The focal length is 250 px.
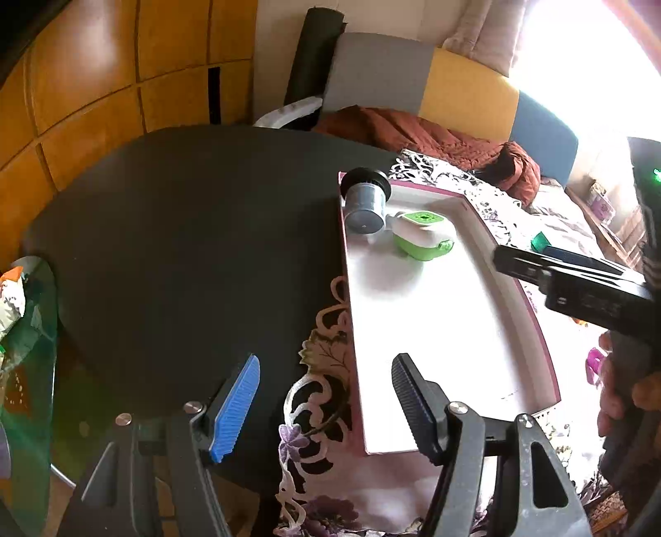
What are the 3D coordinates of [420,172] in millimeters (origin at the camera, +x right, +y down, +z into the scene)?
(164, -197, 380)

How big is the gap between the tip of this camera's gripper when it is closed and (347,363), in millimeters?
50

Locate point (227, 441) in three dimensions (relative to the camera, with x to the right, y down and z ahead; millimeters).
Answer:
(-33, 52, 70)

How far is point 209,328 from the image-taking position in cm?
17.8

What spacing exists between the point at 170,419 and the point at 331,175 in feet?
1.15

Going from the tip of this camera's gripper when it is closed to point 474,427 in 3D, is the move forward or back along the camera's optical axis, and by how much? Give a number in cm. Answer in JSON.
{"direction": "back", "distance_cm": 7.0}

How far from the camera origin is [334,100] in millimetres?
790

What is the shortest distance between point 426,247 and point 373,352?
101 mm

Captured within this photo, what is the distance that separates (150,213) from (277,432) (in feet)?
0.95

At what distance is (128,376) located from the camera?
141mm

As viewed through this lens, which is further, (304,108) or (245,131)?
(304,108)

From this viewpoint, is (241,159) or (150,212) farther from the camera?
(241,159)

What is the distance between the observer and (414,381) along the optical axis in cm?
8.9

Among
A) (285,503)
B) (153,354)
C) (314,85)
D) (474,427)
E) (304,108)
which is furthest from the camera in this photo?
(314,85)

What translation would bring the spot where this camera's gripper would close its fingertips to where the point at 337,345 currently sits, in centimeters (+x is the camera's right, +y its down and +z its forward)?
(1.0, 0.7, 5.2)

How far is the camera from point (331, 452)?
0.13 m

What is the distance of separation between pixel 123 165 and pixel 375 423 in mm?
594

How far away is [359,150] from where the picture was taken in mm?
420

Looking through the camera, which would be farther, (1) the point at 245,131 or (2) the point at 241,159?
(1) the point at 245,131

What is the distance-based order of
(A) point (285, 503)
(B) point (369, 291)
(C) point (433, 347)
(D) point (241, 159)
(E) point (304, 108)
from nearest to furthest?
(A) point (285, 503) → (C) point (433, 347) → (B) point (369, 291) → (D) point (241, 159) → (E) point (304, 108)

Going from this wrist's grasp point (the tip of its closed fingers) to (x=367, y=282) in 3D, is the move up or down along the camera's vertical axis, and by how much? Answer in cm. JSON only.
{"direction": "up", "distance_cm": 4.0}

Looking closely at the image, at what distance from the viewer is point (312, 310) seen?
0.20 metres

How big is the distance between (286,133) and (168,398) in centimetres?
50.2

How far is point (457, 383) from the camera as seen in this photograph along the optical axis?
16.8 cm

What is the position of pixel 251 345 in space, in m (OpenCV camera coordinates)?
(-0.053, 0.041, 0.175)

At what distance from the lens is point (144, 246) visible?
8.75 inches

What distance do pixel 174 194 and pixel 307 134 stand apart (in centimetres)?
30.2
